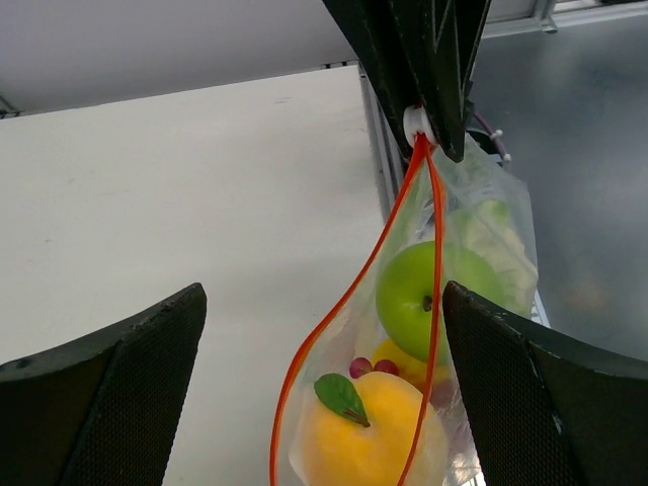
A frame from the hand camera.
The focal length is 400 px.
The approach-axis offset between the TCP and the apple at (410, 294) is 5 centimeters.
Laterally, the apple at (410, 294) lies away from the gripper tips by 5 centimeters to the right.
